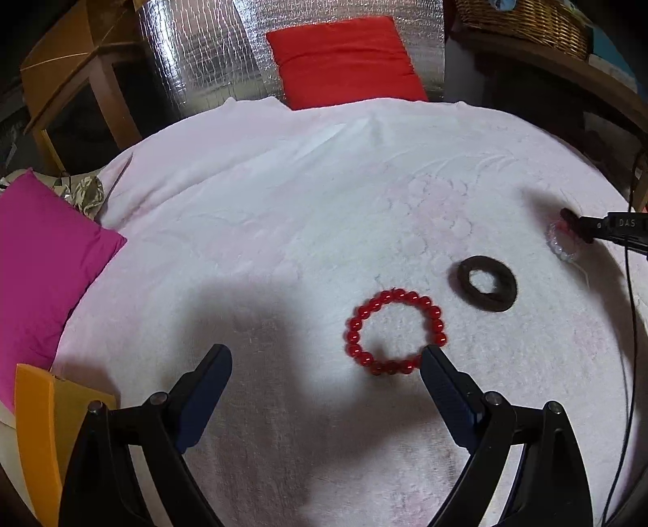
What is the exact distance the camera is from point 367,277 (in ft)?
0.574

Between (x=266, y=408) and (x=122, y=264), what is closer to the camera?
(x=266, y=408)

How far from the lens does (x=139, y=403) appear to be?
0.135 meters

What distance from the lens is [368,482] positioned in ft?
0.321

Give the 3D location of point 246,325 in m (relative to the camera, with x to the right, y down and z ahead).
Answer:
(-0.054, 0.033, 0.167)

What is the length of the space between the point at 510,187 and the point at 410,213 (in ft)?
0.465

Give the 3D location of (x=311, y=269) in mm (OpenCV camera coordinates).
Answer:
(-9, -6, 187)

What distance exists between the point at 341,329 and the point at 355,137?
29.3cm

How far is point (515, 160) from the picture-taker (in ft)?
0.814

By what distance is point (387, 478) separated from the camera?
0.319ft

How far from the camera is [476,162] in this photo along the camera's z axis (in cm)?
24.5

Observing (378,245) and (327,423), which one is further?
(378,245)

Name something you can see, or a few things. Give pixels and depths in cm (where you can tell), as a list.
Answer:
- magenta cushion (44, 259)
- clear-and-pink bead bracelet (561, 242)
- white towel (283, 211): 23.4 cm
- thick dark hair ring (487, 282)
- red bead bracelet (395, 332)
- wicker basket (526, 20)

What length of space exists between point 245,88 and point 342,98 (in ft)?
1.252

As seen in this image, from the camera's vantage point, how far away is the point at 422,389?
0.125 metres

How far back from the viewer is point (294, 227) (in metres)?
0.217

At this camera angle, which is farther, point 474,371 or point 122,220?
point 122,220

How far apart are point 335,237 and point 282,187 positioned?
108 millimetres
